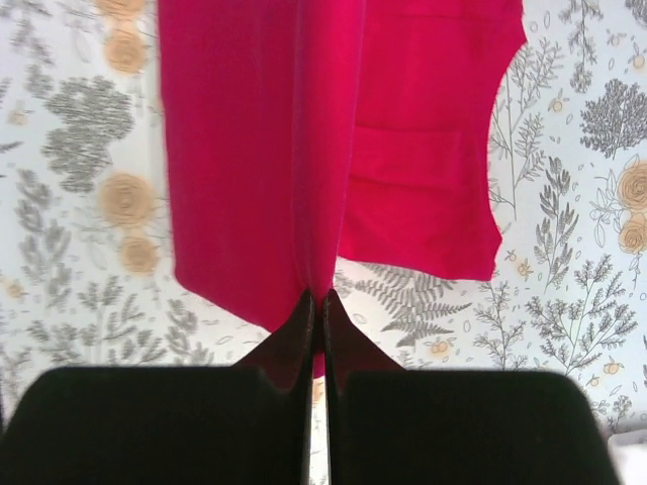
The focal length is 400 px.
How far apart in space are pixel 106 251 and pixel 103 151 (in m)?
0.07

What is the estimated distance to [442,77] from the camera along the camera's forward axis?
0.28 metres

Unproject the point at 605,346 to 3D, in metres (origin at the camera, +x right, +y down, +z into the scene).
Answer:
(0.248, 0.088, 0.347)

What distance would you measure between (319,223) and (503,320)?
10.09 inches

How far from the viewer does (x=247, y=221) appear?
0.28 metres

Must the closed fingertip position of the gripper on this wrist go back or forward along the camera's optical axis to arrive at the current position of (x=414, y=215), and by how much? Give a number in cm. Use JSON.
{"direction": "forward", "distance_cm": 14.7}

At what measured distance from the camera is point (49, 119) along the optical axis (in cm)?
28.2

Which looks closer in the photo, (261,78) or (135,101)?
(261,78)

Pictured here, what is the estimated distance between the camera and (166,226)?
0.989ft

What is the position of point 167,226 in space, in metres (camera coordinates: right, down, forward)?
(-0.119, -0.015, 0.301)

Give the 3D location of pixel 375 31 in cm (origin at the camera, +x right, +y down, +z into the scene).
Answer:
(3.6, -15.0, 27.5)

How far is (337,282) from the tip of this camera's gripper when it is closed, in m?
0.17

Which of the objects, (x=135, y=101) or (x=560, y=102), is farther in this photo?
(x=560, y=102)

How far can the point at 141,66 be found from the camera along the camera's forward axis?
28.1 cm

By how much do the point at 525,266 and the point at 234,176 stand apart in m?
0.24

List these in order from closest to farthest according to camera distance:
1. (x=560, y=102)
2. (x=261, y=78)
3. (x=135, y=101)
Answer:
(x=261, y=78)
(x=135, y=101)
(x=560, y=102)

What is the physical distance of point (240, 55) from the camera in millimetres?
265

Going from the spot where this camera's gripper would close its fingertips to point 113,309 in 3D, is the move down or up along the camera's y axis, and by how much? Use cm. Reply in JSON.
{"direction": "down", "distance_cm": 3.0}

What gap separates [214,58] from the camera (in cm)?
26.9

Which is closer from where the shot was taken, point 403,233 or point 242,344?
point 403,233

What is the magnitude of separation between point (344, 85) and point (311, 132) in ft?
0.06

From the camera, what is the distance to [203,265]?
302mm

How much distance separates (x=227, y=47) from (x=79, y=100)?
0.379ft

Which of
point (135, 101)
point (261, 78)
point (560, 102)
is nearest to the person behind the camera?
point (261, 78)

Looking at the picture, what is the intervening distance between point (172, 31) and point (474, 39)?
215mm

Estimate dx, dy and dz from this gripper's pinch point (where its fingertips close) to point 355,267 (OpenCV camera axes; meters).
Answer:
(0.026, -0.003, 0.169)

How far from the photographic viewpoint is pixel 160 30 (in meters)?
0.28
